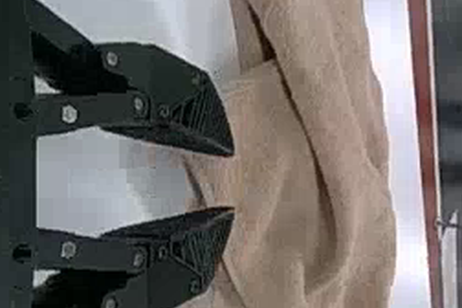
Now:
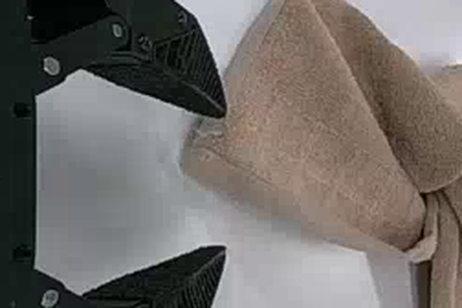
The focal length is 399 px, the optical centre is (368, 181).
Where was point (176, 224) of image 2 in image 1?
out of view
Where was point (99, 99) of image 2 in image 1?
out of view
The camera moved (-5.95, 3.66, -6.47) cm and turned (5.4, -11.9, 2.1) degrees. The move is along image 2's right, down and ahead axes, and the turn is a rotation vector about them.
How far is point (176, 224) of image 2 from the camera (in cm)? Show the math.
Same point in image 1: out of view, so can't triangulate
Estimated depth ≈ 24.2 cm
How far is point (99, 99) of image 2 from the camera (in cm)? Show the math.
Same point in image 1: out of view, so can't triangulate
Estimated depth ≈ 21.0 cm
